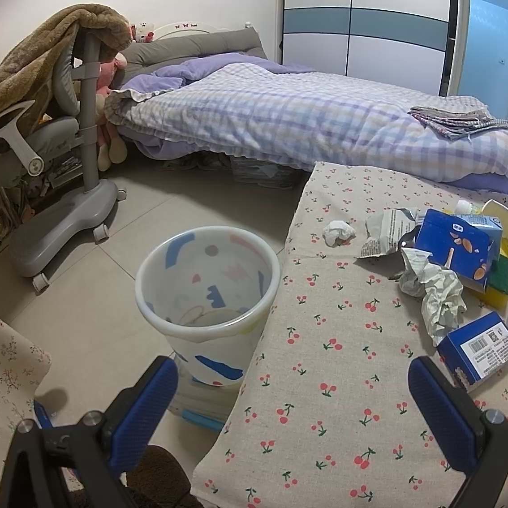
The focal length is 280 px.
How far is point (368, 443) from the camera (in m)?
0.184
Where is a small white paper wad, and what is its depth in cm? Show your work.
Position in the image: (339, 232)
Edges: (323, 237), (351, 226)
Size in pixels = sqrt((351 - 323)^2 + (237 - 226)^2) = 30 px
Actual size ≈ 4.0 cm
Depth = focal length * actual size / size in pixels = 280 * 4.0 / 30 = 37.3 cm
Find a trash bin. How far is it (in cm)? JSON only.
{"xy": [209, 291], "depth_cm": 47.1}
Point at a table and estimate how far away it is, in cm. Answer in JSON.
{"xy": [326, 403], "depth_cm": 21.2}
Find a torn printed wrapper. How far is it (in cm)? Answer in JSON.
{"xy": [386, 228], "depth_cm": 32.2}
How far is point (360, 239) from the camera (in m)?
0.358
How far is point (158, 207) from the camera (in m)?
1.002
